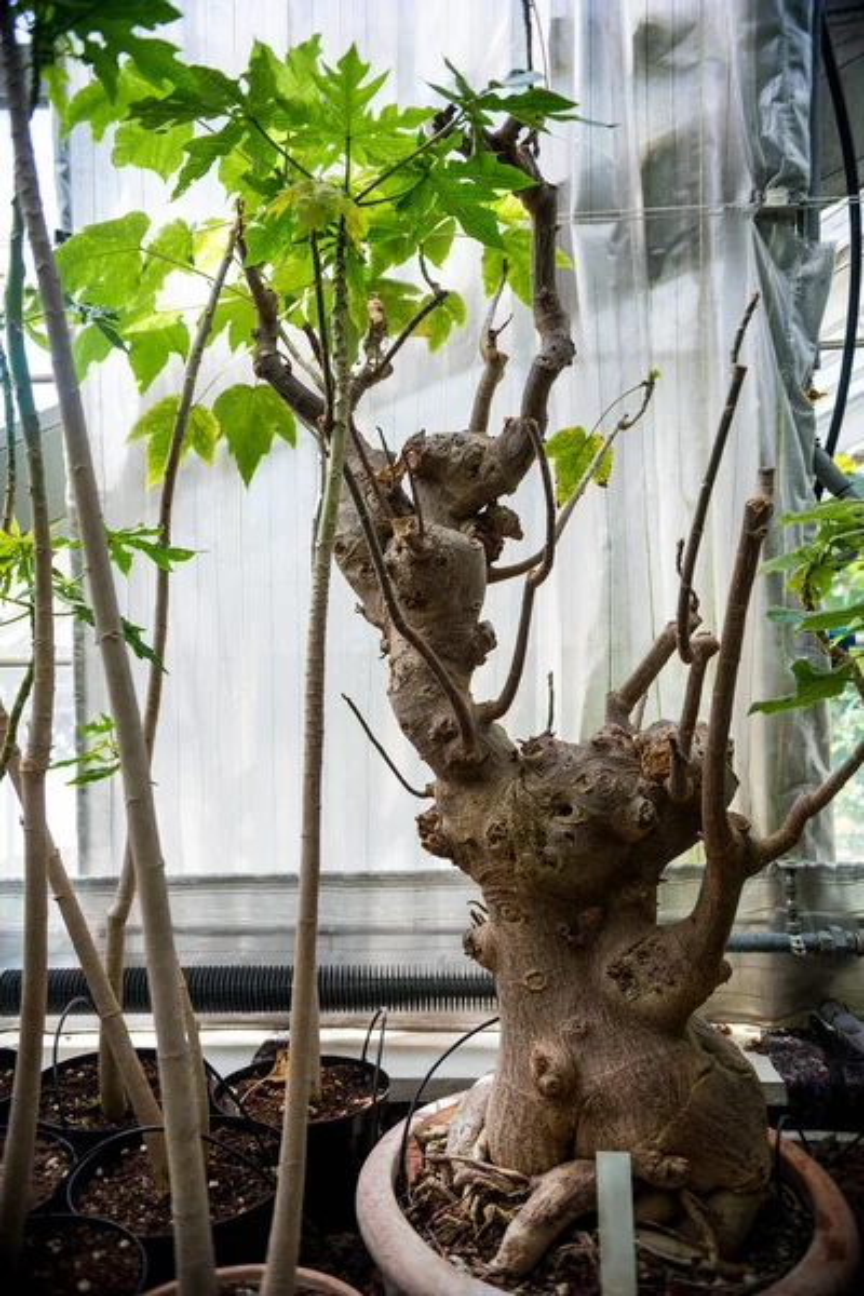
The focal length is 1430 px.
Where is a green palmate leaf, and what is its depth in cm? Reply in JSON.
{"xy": [808, 687], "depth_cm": 145.2}
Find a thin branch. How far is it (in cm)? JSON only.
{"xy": [729, 672], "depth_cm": 140.2}
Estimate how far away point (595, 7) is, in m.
2.498
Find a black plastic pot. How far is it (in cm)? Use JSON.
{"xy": [225, 1232], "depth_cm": 164.6}
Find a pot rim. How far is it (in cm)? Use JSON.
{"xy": [258, 1271], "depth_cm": 148.5}
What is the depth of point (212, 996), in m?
2.439
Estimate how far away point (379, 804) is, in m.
2.587
